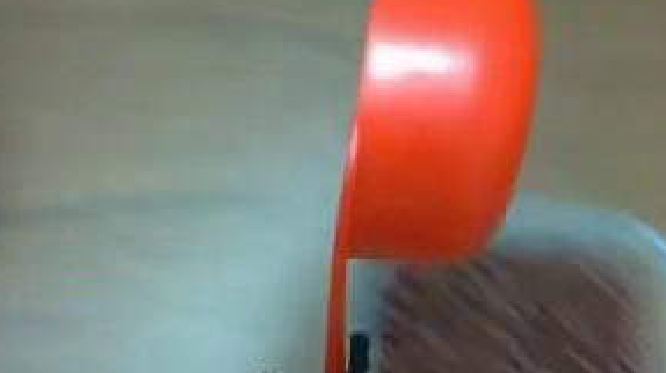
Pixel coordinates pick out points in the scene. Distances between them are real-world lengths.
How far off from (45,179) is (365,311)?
6.93 inches

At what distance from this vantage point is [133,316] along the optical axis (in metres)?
0.376

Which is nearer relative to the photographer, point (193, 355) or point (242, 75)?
point (193, 355)

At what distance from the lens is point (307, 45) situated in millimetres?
411

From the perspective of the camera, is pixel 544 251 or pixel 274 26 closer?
pixel 544 251

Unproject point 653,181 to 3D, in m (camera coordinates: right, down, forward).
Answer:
(0.176, -0.003, 0.409)

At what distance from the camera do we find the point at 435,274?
359 millimetres

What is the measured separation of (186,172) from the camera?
0.392m

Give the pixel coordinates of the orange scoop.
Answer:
(442, 93)

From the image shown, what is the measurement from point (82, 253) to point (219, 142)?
8.8 centimetres

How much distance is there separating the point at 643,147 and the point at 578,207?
5.3 cm

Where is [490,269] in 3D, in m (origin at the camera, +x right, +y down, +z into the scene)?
(0.076, 0.040, 0.361)

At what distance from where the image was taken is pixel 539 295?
0.363m

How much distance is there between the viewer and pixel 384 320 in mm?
353

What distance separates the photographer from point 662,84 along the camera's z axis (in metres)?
0.422

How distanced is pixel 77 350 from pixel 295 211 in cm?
12.6

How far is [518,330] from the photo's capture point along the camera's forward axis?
0.357 metres

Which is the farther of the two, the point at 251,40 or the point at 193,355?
the point at 251,40
